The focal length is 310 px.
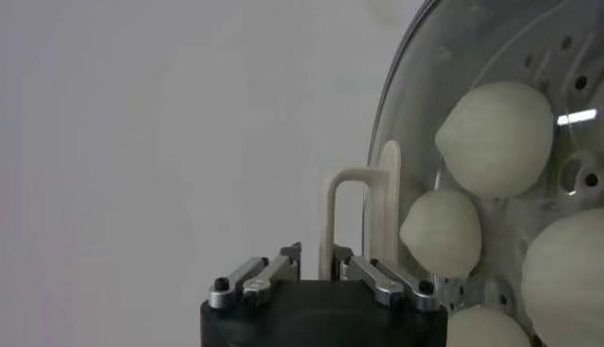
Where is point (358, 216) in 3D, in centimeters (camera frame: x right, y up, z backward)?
(9.3, -7.1, -53.0)

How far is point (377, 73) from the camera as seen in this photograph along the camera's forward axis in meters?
0.536

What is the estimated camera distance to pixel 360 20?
0.538 meters

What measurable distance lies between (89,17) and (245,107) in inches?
12.19

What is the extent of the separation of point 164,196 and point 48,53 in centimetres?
31.4

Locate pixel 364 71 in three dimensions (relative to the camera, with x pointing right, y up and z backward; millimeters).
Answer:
(106, 179, -535)

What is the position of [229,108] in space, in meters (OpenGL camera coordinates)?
(-0.125, 0.112, -0.525)

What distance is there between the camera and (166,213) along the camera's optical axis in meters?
0.515

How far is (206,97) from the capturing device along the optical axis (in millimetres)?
525

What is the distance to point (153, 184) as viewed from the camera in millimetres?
518

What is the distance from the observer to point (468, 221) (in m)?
0.256

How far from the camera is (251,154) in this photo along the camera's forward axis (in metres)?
0.523

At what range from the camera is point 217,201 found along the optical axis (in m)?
0.518

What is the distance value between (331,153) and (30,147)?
1.653 feet

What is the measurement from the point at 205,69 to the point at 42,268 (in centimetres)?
42.4

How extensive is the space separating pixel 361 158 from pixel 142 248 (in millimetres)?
396

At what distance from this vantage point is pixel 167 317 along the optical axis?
505 millimetres

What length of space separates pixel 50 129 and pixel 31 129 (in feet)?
0.100
